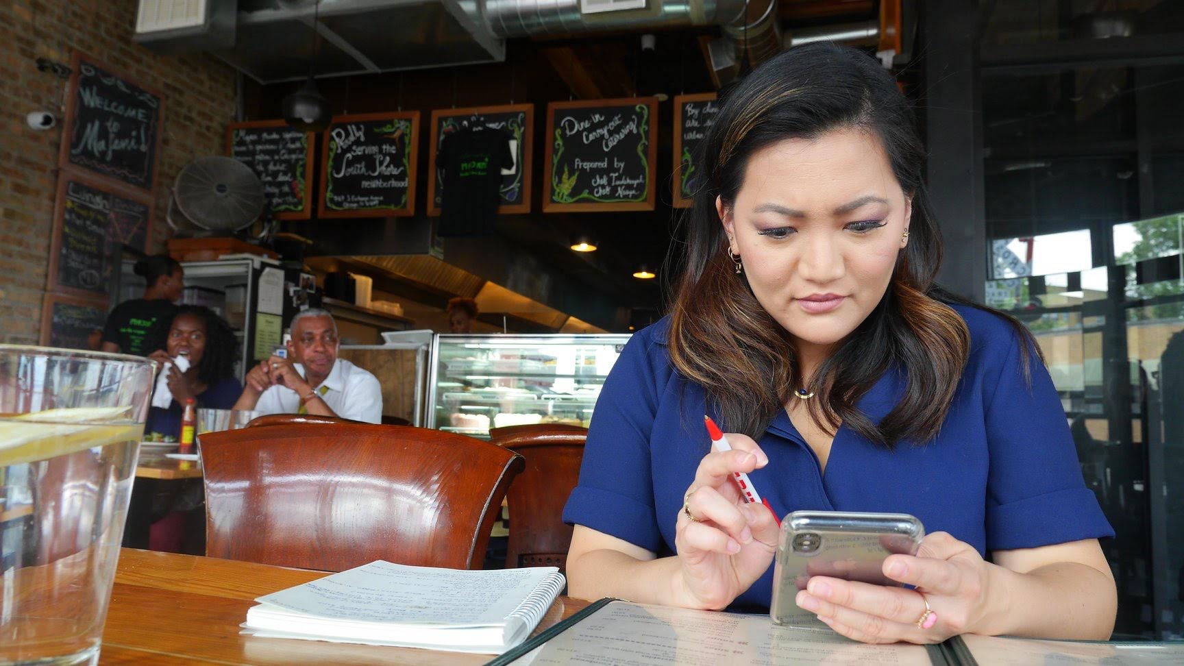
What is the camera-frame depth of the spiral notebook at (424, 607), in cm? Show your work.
Edges: (256, 601), (548, 611)
Real span across the line of sight ≈ 25.6 cm
Span in pixels = √((548 − 256)² + (611 − 601)²) = 292 px
Focal length ≈ 830 px
Depth = focal length × real span ÷ span in pixels = 830 × 25.6 ÷ 292 = 72.8 cm
